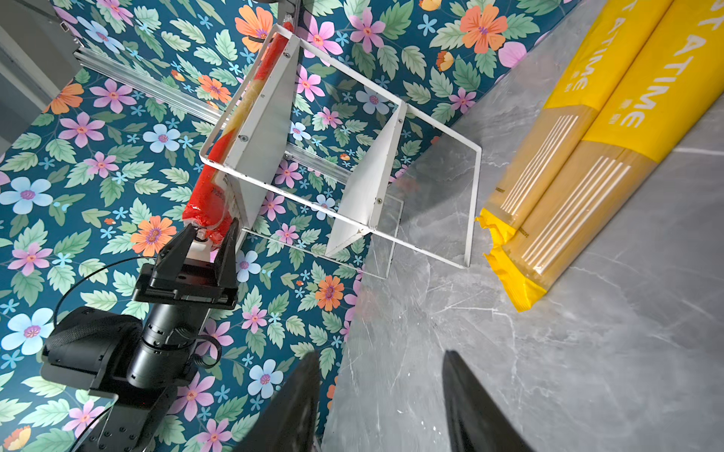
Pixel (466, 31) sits 0.448 m from the camera.
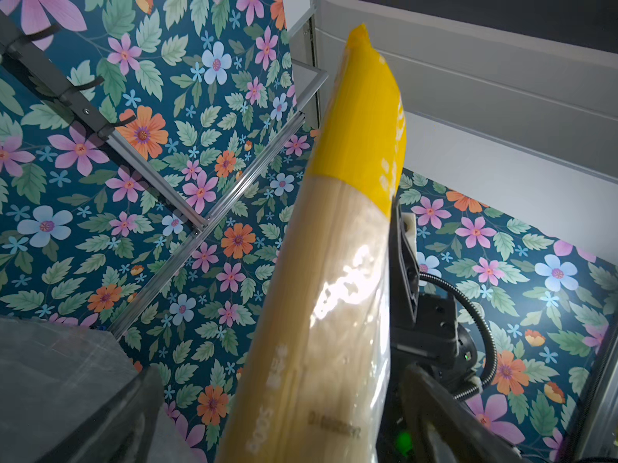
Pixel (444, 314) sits 0.202 m from the camera.
